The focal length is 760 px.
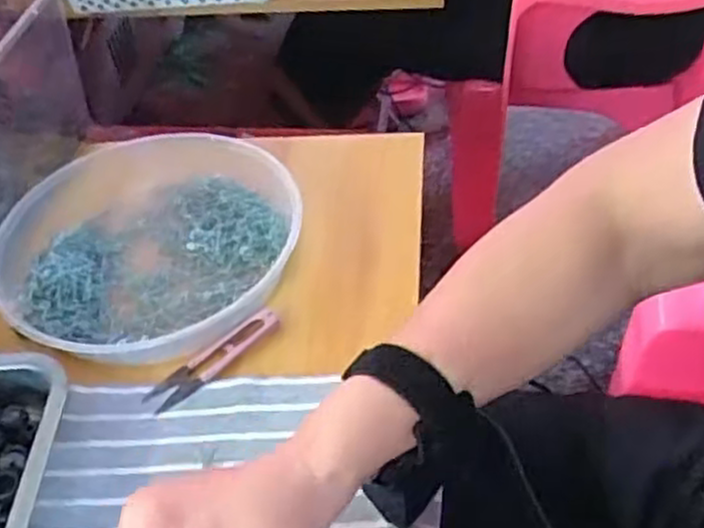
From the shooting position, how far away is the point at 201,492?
334 mm

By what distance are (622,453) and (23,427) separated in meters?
0.41

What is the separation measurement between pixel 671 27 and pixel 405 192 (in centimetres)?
54.0

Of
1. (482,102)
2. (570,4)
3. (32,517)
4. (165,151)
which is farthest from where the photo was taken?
(482,102)

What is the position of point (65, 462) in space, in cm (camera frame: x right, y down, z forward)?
(-17.7, 12.3, 46.7)

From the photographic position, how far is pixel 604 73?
105.0 centimetres

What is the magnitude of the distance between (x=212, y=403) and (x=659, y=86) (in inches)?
34.17

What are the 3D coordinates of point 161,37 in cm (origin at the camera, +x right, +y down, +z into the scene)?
(-35.8, -42.5, 143.5)

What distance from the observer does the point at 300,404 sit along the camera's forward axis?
0.48 m

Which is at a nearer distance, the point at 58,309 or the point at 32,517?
the point at 32,517

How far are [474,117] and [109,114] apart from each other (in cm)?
77.9

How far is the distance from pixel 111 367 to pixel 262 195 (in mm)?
179

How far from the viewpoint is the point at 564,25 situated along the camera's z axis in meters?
0.96

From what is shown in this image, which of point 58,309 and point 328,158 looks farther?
point 328,158

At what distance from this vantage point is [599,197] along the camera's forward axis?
1.223ft

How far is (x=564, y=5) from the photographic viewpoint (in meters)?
0.94

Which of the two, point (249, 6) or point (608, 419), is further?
point (249, 6)

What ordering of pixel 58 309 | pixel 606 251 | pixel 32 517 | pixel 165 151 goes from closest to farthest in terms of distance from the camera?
pixel 606 251, pixel 32 517, pixel 58 309, pixel 165 151

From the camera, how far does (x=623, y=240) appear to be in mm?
374

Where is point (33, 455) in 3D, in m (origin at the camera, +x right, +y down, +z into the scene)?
(-0.185, 0.111, 0.438)

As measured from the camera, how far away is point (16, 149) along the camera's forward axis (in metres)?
0.67

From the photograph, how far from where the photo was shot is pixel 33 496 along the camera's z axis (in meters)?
0.43

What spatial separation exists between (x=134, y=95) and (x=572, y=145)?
0.87 m
